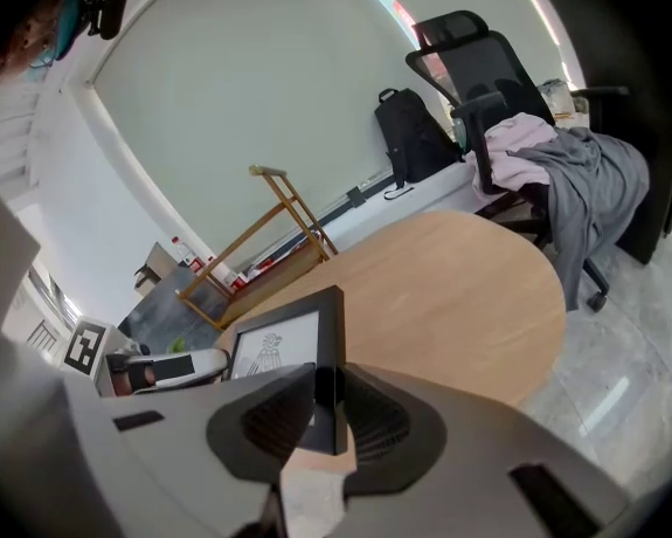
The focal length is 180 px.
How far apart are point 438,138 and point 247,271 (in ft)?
4.746

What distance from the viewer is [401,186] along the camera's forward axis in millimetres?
875

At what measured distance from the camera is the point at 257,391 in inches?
2.41

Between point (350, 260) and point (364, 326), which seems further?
point (350, 260)

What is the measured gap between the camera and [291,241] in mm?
1178

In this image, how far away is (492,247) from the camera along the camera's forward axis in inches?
10.38

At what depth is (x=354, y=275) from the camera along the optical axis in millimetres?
441

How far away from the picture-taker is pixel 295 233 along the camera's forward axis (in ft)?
3.795

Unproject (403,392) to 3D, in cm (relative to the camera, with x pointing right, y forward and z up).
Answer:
(2.9, 6.3, -5.2)

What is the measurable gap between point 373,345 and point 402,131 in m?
1.003

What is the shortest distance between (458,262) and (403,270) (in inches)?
4.26

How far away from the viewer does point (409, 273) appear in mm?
342

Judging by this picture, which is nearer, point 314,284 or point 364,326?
point 364,326

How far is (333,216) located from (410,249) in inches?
32.32

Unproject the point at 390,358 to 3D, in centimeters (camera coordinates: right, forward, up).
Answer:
(8.1, 23.6, -13.0)

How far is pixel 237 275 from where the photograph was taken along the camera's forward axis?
104.8 cm

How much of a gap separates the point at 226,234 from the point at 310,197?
1.998ft

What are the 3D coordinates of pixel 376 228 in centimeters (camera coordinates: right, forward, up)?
(21.0, 88.8, 20.7)

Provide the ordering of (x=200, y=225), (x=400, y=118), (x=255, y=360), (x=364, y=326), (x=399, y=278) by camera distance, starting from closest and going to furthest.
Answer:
1. (x=255, y=360)
2. (x=364, y=326)
3. (x=399, y=278)
4. (x=400, y=118)
5. (x=200, y=225)

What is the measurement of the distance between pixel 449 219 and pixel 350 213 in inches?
28.53

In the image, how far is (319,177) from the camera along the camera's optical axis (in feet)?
3.163

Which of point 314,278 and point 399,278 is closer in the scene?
point 399,278

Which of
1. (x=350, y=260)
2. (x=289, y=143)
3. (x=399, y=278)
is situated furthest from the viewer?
(x=289, y=143)
